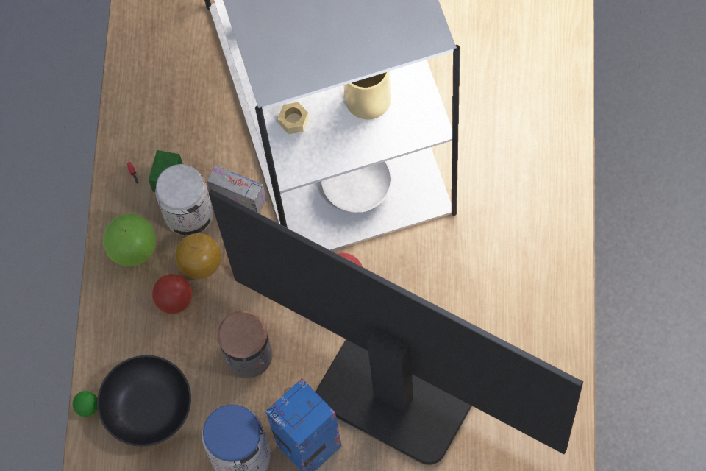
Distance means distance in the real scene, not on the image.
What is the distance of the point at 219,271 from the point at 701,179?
1299 millimetres

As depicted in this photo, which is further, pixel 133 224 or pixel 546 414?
pixel 133 224

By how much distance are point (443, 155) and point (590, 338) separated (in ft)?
1.249

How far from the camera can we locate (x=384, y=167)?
2953 mm

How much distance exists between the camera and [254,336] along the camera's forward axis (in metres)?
2.773

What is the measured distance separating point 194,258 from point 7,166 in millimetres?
1156

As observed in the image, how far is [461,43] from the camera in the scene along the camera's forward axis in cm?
305.6

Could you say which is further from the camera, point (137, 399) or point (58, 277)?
point (58, 277)

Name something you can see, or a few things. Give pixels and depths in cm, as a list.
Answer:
- monitor (397, 346): 257.9 cm
- ball (172, 294): 285.6 cm

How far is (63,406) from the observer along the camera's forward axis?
371.2 cm

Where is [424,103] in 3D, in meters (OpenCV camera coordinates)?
(0.104, -0.191, 2.699)

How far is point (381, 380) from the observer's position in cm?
273.1

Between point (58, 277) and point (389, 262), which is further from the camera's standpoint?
point (58, 277)

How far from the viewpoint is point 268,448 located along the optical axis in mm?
2789

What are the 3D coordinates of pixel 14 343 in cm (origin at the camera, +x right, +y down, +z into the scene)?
(-68.5, 21.8, 376.4)

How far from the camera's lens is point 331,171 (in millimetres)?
2667

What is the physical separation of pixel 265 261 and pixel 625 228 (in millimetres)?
1370

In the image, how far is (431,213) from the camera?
9.651 feet
